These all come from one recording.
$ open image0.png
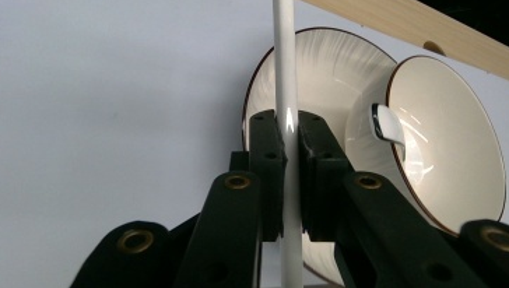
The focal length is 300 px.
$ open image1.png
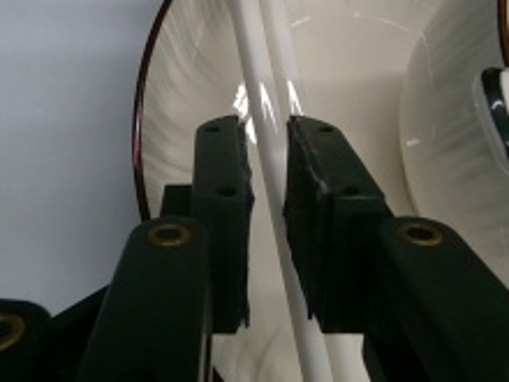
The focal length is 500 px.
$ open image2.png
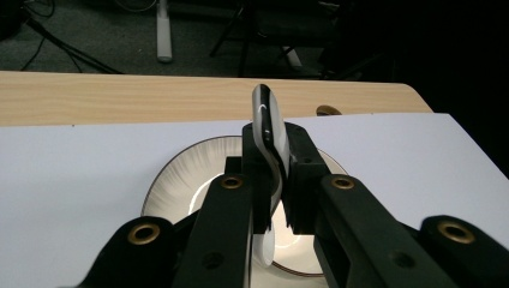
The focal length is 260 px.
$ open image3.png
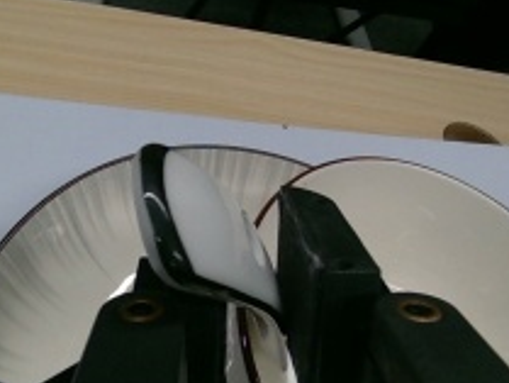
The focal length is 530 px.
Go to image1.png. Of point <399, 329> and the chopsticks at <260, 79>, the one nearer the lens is point <399, 329>.
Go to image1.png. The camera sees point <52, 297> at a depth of twelve centimetres.
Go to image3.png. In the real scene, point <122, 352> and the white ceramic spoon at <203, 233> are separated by three centimetres, point to point.
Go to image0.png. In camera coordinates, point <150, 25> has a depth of twenty centimetres.
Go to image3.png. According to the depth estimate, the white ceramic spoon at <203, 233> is nine centimetres from the camera.
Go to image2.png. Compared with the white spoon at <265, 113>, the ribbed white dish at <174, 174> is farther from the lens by sixteen centimetres.
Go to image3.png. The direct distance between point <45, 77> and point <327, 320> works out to twenty-three centimetres.
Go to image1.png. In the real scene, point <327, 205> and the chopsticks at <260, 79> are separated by four centimetres, point to point.
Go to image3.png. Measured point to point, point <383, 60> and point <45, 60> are twenty-two centimetres apart.
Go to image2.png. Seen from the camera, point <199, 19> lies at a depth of one hundred fifty-eight centimetres.
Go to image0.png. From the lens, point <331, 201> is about eight centimetres away.
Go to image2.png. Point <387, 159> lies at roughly thirty-six centimetres from the camera.
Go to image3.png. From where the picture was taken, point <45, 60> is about twenty-seven centimetres away.
